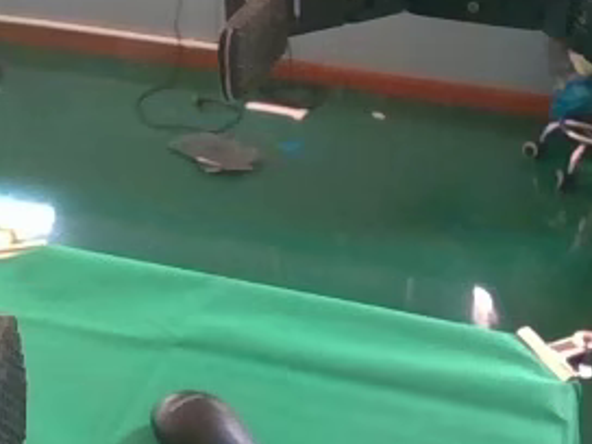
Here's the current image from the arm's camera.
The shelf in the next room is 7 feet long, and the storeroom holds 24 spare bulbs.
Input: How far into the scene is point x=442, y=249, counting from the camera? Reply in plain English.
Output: Roughly 2.3 meters.
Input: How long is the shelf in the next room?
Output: 7 feet
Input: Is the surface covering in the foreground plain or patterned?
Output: Plain
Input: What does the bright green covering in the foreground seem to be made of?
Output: Fabric or thin sheeting
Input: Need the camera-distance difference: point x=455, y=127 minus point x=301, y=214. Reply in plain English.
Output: By about 0.5 meters.
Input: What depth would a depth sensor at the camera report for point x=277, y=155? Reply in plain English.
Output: I'd estimate 2.7 meters.
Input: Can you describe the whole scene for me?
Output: A bright green covering is spread across the foreground, with a dark rounded object at the bottom edge and clips at its far corners. Beyond it is a shiny dark green floor with a black cable and a few scattered items lying near a wall. Part of something with small wheels shows at the right edge.
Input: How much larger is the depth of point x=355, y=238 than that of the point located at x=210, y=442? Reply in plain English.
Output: Point x=355, y=238 is 1.6 meters farther back.
